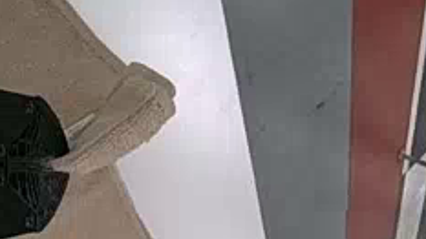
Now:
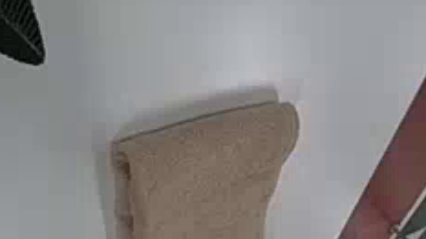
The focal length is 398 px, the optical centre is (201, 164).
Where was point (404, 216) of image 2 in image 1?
[406, 139]
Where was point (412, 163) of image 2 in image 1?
[385, 81]
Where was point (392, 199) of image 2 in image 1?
[384, 126]
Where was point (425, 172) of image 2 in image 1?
[403, 86]
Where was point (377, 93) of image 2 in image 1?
out of view
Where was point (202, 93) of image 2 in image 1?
out of view
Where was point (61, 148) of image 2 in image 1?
out of view
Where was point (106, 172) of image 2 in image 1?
out of view
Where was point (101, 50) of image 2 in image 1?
out of view
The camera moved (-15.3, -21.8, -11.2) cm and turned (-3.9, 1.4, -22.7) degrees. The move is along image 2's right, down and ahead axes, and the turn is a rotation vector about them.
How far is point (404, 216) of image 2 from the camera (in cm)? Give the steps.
In image 1: (406, 139)
Lens distortion: small
With the camera's turn undone = (406, 139) rotated by (3.9, -1.4, 22.7) degrees = (393, 191)
Shift in y = 191 - 216 = -25 px
Pixels from centre = 191 - 164 = 27 px
Depth = (focal length * move down - pixels from centre * move ahead) / shift = (398 * (-21.8) - 27 * (-11.2)) / (-25) = (-8676.4 - (-302.4)) / (-25) = -8374 / (-25) = 335.0 cm
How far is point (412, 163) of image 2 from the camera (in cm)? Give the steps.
In image 1: (385, 81)
Lens distortion: small
With the camera's turn undone = (385, 81) rotated by (3.9, -1.4, 22.7) degrees = (398, 130)
Shift in y = 130 - 163 = -33 px
Pixels from centre = 130 - 164 = -34 px
Depth = (focal length * move down - pixels from centre * move ahead) / shift = (398 * (-21.8) - (-34) * (-11.2)) / (-33) = (-8676.4 - 380.8) / (-33) = -9057.2 / (-33) = 274.5 cm
